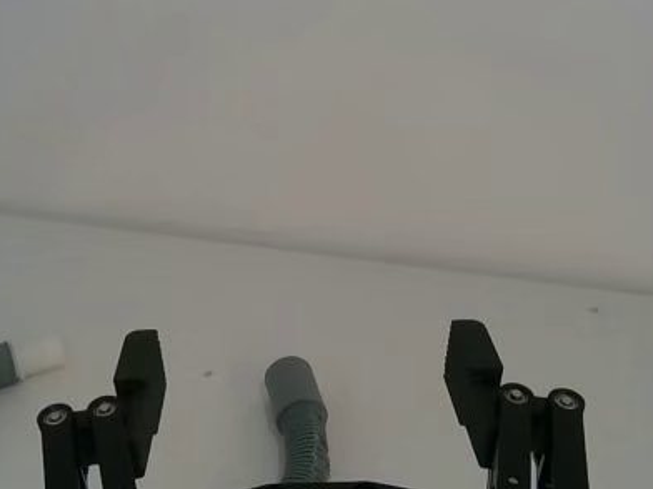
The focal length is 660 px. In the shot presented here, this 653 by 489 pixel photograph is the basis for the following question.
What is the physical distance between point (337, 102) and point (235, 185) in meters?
0.098

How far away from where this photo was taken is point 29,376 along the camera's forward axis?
1.168 feet

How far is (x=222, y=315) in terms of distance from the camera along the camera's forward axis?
0.412 metres

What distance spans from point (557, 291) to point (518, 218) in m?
0.060

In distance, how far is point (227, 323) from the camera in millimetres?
406

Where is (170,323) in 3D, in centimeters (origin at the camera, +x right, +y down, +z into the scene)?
(-9.8, 5.0, 40.2)

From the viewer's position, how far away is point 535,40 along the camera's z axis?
0.393 meters

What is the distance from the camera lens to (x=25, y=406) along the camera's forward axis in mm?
338

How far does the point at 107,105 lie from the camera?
452 mm

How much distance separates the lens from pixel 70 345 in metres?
0.378

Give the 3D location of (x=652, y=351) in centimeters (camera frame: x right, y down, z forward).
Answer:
(20.4, 6.8, 42.1)

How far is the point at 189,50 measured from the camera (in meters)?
0.422

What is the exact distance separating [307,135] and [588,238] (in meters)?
0.204

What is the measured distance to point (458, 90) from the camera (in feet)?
1.356

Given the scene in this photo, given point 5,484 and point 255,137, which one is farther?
point 255,137

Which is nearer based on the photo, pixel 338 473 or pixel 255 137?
pixel 338 473

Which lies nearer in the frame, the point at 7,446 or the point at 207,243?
the point at 7,446

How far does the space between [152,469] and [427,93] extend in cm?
27.3

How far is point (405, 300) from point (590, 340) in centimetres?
11.9

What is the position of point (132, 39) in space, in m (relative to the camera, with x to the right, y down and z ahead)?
(-0.126, -0.134, 0.424)

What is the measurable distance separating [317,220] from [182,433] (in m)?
0.200
